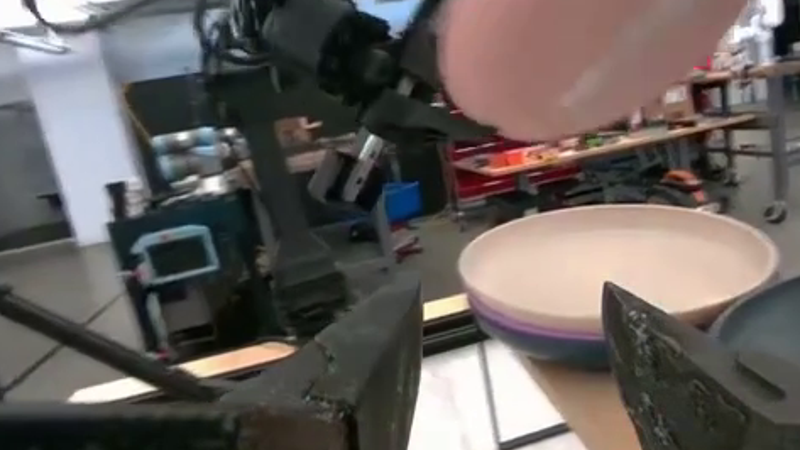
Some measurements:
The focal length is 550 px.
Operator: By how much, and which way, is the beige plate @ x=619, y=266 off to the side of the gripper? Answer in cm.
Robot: Maybe 12.3 centimeters to the right.
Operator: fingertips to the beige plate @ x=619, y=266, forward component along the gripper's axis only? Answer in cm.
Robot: 29.4 centimeters ahead.
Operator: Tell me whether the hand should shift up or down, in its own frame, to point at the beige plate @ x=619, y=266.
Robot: The gripper should go down.
